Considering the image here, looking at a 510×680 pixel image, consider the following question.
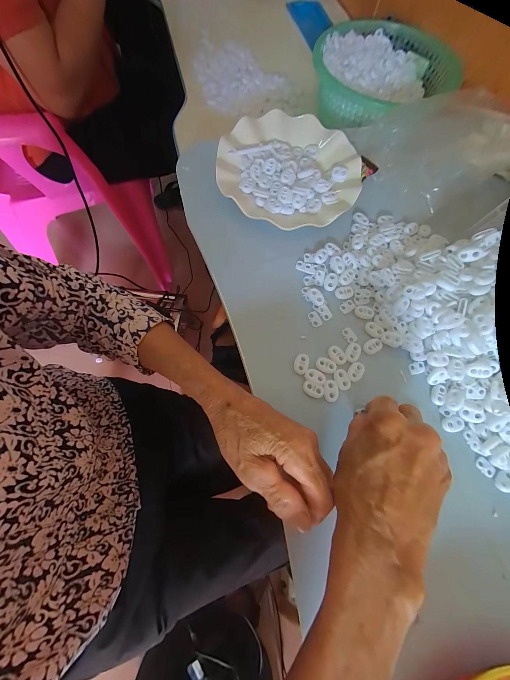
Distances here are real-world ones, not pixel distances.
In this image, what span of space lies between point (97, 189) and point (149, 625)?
85.3 centimetres

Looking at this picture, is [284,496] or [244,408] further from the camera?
[244,408]

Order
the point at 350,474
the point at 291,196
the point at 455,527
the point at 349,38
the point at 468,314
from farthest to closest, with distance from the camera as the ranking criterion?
the point at 349,38 > the point at 291,196 > the point at 468,314 > the point at 455,527 > the point at 350,474

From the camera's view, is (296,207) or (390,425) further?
(296,207)

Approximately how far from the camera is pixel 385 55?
1.499ft

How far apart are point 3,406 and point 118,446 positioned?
15.7 cm

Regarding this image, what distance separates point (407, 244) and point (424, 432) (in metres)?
0.250

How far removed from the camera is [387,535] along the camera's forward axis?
16.1 cm

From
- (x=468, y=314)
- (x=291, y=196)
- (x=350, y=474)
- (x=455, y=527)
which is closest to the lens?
(x=350, y=474)

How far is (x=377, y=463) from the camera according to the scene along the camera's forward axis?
0.592 ft

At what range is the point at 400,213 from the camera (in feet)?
1.172

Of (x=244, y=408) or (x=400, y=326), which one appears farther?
(x=400, y=326)

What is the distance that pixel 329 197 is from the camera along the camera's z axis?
34.0 centimetres

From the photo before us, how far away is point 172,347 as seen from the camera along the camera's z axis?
0.895 ft

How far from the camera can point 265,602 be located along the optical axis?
56.4 cm

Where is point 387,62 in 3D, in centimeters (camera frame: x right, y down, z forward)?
(22.7, -47.7, 46.1)

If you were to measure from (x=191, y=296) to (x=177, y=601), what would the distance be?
999 mm

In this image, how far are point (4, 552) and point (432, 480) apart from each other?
0.965ft

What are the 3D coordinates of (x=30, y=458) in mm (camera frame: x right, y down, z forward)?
(-181, 96, 217)

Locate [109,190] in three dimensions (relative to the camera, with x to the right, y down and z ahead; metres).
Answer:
(-0.379, -0.389, 0.699)

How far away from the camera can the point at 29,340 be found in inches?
10.67

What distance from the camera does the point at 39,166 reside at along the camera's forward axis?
2.071 feet

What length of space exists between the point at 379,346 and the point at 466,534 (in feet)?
0.615
